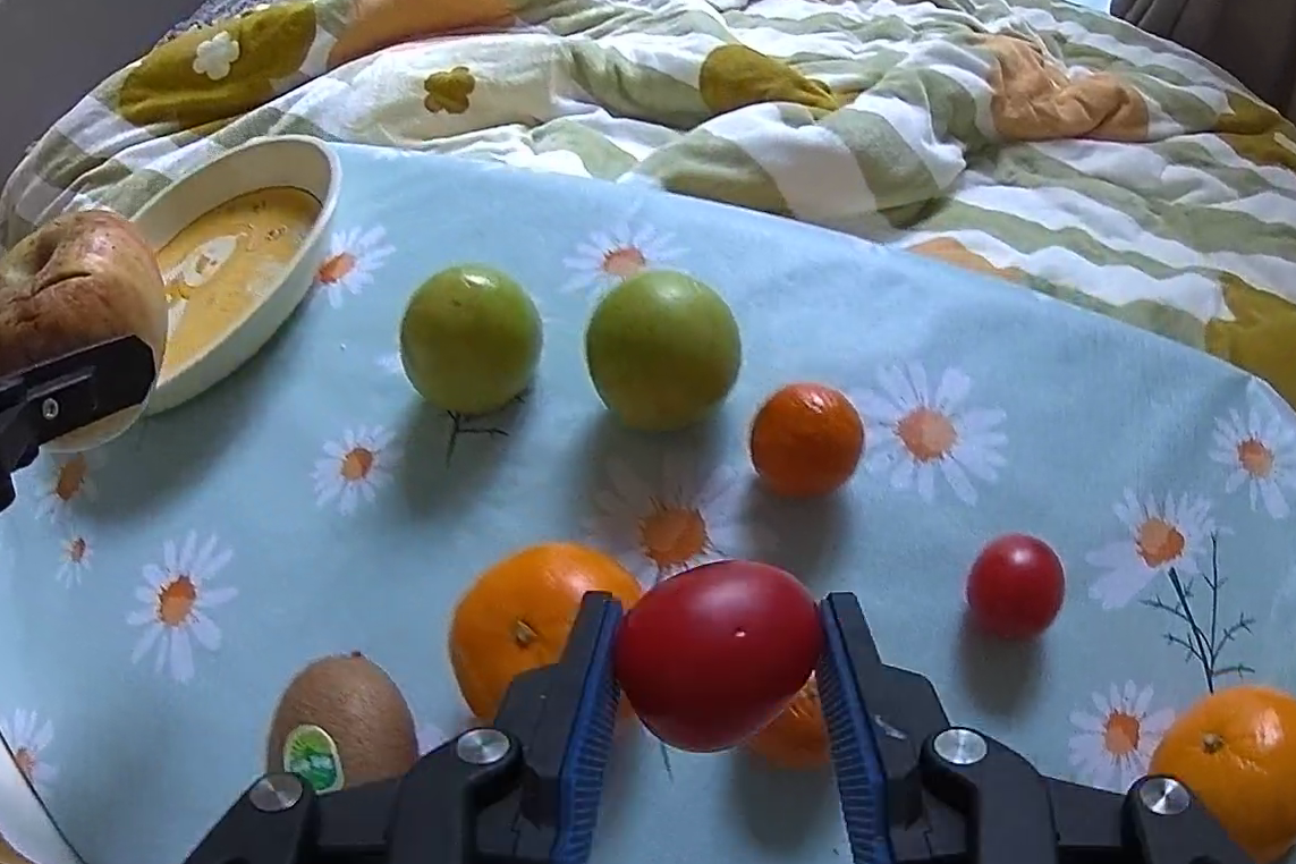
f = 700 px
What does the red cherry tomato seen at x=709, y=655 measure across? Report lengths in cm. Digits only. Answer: 3.4
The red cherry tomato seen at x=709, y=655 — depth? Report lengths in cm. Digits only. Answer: 10.1
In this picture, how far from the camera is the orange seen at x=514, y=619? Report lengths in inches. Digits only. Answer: 6.6
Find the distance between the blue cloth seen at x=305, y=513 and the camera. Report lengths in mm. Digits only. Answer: 236
